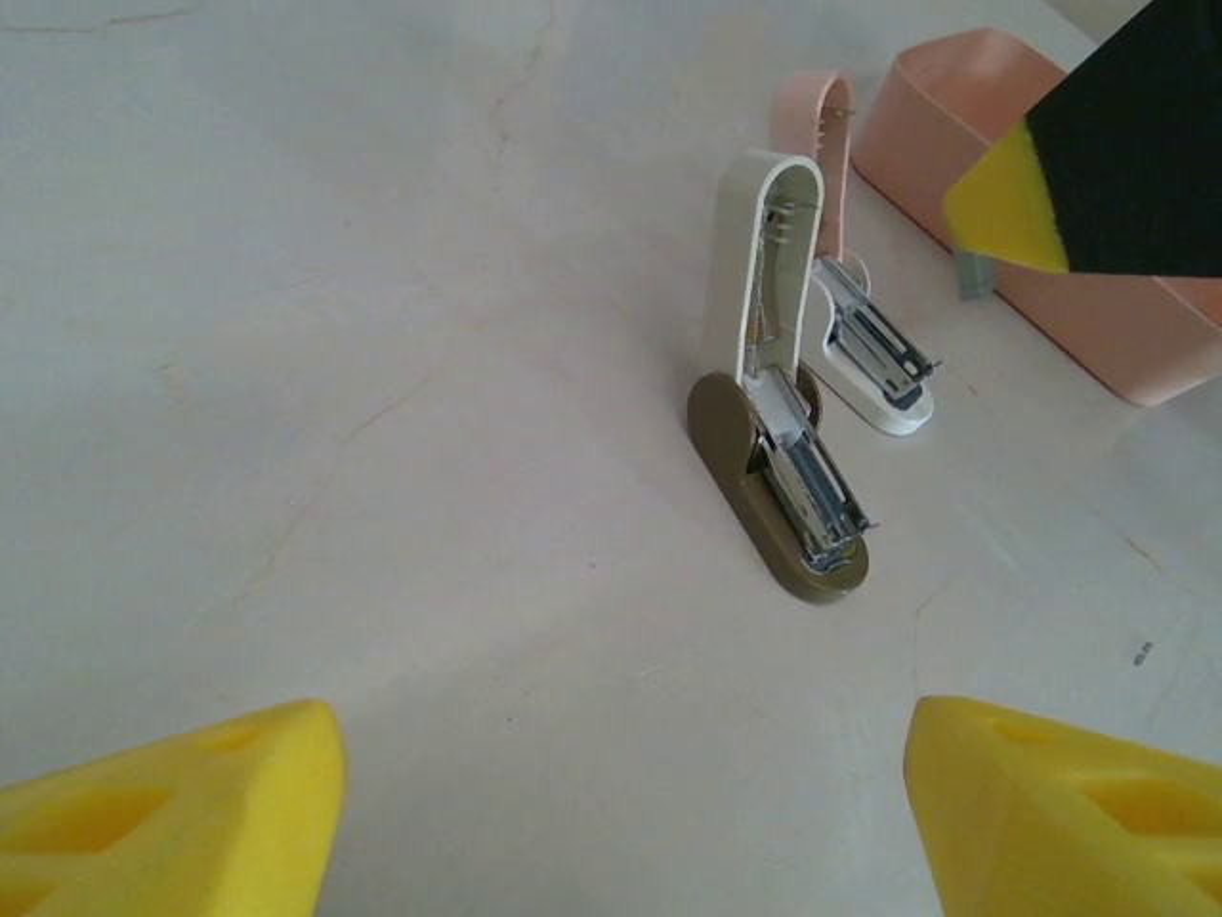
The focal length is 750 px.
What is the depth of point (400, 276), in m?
0.21
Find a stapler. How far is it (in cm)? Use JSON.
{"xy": [753, 405], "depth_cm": 19.3}
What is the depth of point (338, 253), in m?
0.21
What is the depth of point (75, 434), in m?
0.16
